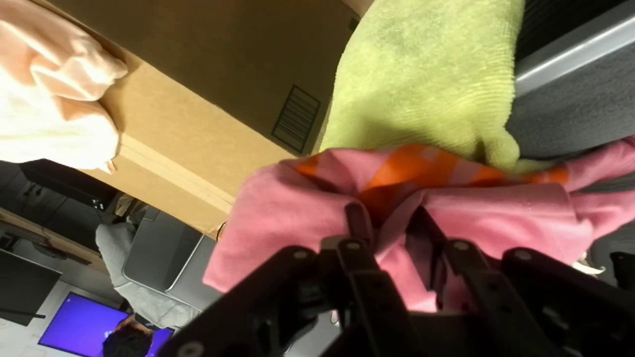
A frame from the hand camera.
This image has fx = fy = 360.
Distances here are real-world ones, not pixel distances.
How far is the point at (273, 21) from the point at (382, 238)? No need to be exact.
0.3 m

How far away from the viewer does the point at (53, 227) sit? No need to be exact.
2.8 m

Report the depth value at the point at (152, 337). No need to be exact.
1.7 m

